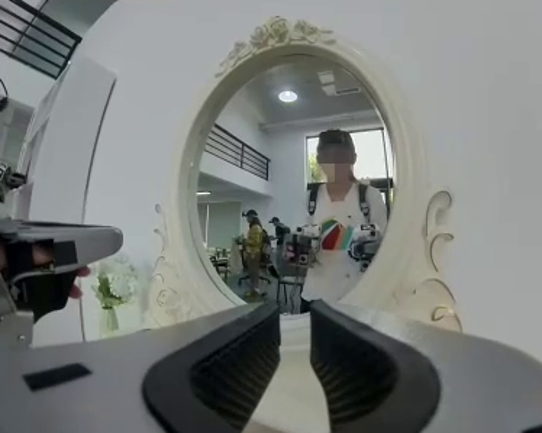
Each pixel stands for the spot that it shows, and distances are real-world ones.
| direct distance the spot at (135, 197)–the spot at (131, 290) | 27.3 cm. |
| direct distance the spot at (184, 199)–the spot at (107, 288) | 30.7 cm. |
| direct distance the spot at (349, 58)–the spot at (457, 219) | 34.5 cm. |
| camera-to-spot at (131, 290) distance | 50.4 cm. |
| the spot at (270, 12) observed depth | 44.7 cm. |
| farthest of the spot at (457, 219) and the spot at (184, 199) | The spot at (184, 199). |
